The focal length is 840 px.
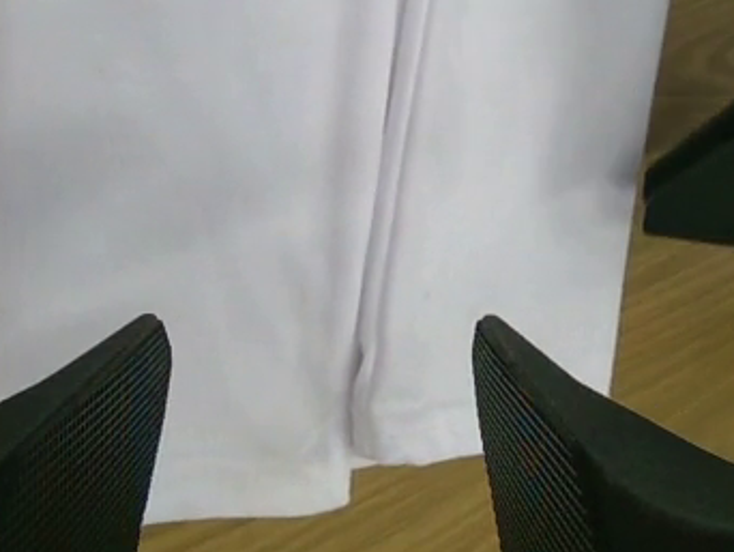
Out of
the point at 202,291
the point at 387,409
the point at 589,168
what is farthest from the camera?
the point at 589,168

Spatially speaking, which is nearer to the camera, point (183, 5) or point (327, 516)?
point (183, 5)

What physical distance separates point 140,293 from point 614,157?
17.2 centimetres

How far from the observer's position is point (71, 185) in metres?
0.20

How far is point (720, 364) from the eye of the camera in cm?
36.5

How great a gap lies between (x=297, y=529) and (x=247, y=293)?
8.4 centimetres

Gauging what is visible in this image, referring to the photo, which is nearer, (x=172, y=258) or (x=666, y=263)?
(x=172, y=258)

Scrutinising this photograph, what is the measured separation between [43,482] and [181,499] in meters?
0.15

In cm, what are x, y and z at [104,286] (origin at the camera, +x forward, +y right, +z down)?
(21.5, -6.8, 0.3)

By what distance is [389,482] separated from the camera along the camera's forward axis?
284mm

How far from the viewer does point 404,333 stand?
0.26 m

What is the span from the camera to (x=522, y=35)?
0.26 metres

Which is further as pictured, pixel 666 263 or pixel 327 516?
pixel 666 263

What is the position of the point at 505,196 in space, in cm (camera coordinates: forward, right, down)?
(27.6, 4.5, -2.6)

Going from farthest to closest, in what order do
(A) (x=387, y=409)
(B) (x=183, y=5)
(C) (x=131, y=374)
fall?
1. (A) (x=387, y=409)
2. (B) (x=183, y=5)
3. (C) (x=131, y=374)

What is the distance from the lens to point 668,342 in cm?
34.3

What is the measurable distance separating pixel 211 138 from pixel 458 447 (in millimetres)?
131

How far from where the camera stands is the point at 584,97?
28.3 centimetres

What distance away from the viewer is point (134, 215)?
0.21m

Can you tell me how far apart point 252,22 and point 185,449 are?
11.8cm

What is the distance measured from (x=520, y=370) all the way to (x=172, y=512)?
15.4 centimetres

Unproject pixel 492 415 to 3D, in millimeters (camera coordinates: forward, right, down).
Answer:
(131, 19, 21)

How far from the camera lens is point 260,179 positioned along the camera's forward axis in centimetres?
22.7
